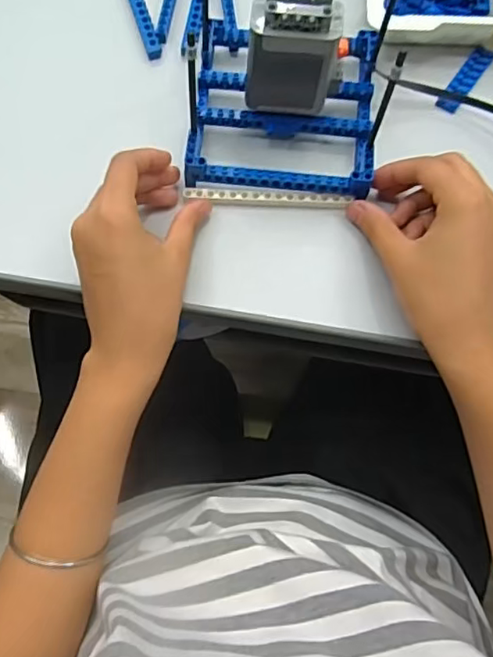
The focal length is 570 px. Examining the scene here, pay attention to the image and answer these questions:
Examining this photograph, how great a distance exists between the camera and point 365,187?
39.6 cm

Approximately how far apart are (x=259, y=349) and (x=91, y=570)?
0.323 m

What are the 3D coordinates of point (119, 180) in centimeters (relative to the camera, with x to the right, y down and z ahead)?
(-7.6, -8.6, 33.7)

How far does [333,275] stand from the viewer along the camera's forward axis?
1.328 feet

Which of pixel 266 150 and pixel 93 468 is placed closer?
pixel 93 468

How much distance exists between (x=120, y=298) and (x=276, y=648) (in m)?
0.206

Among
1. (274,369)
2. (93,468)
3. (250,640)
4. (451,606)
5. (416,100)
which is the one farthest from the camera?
(274,369)

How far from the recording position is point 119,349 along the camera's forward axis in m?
0.329

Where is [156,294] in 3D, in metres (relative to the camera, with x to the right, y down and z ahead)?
(-0.055, -0.020, 0.343)

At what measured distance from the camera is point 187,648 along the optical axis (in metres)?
0.266

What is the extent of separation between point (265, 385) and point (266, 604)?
330 mm

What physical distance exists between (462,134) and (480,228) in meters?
0.130

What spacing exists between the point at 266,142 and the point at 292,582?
305 mm

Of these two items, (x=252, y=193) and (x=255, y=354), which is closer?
(x=252, y=193)

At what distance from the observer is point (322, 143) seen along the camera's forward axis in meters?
0.435

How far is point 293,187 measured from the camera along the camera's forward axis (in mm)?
408

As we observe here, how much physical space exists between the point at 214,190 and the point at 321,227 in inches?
3.13

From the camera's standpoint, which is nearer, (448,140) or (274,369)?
(448,140)

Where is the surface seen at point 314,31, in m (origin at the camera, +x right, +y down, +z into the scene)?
(0.039, -0.175, 0.356)

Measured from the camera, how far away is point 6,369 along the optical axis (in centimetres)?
98.3

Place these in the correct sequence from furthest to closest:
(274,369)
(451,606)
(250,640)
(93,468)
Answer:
(274,369) > (451,606) > (93,468) > (250,640)

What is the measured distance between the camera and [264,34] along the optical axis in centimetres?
35.5

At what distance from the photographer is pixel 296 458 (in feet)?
2.061
